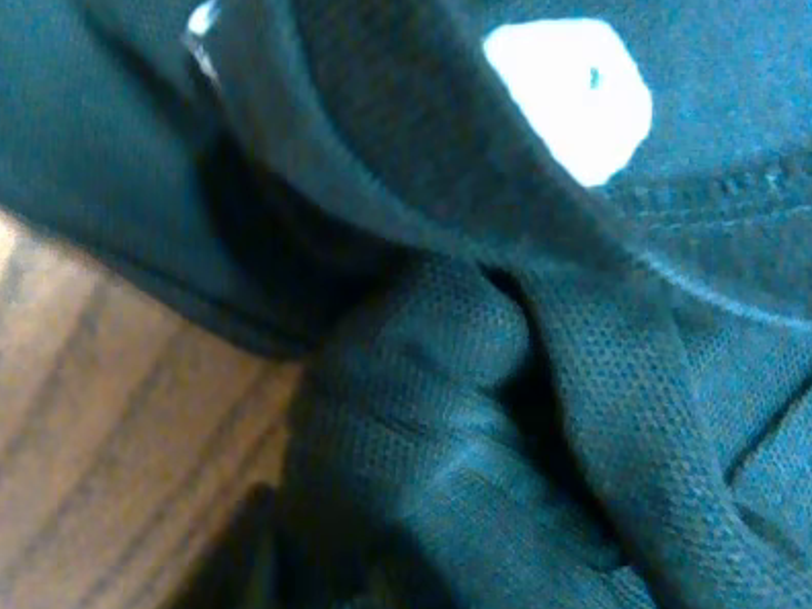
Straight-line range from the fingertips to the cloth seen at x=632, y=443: 4.4 centimetres.
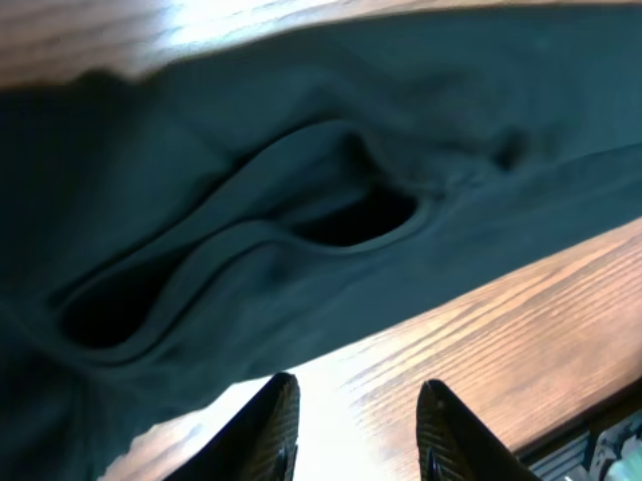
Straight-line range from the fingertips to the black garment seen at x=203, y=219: 12.1 centimetres.
